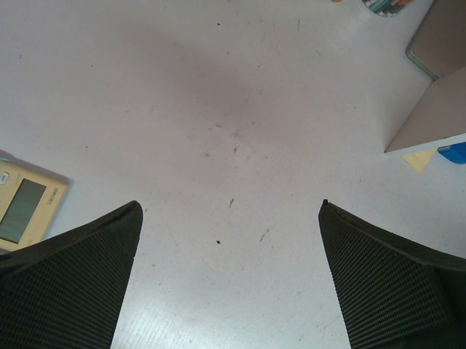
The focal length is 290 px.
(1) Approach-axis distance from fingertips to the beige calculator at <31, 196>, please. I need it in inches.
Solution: 3.2 in.
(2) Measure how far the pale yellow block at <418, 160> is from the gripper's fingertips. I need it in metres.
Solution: 0.369 m.
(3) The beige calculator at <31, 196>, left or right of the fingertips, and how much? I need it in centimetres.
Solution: Left: 19.7 cm.
